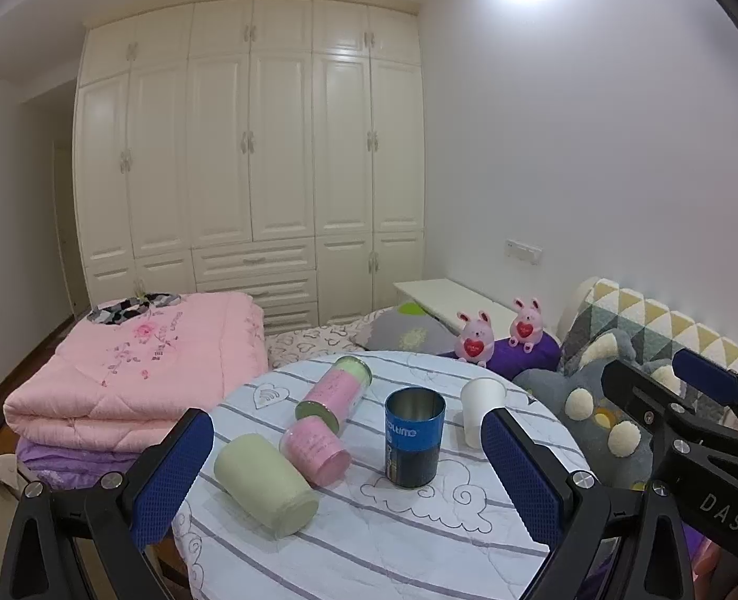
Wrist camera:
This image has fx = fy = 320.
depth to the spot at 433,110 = 1.9 m.
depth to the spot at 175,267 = 1.8 m.
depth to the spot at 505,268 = 1.6 m.
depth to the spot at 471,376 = 0.6 m.
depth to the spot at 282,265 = 2.0 m.
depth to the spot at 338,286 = 2.2 m.
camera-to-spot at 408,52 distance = 1.9 m.
